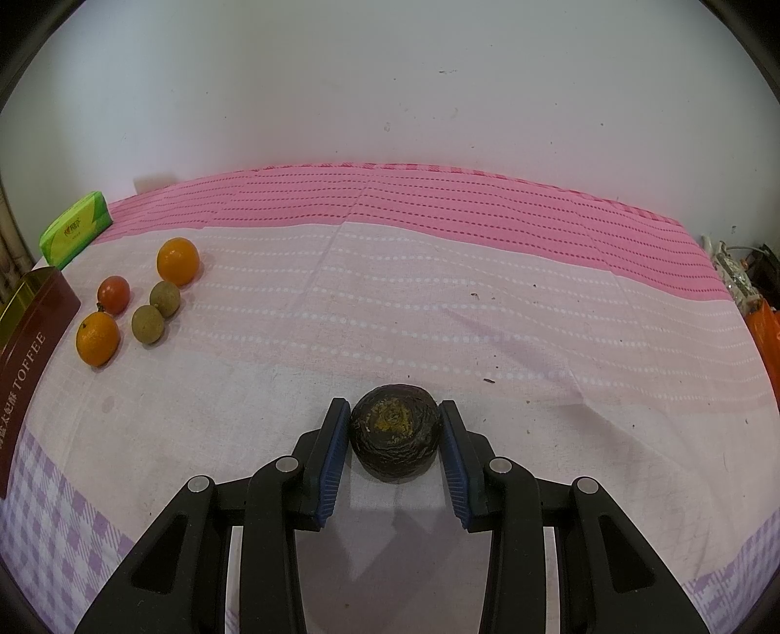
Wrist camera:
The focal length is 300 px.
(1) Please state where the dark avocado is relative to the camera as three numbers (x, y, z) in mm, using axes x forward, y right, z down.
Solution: 104, 1, 33
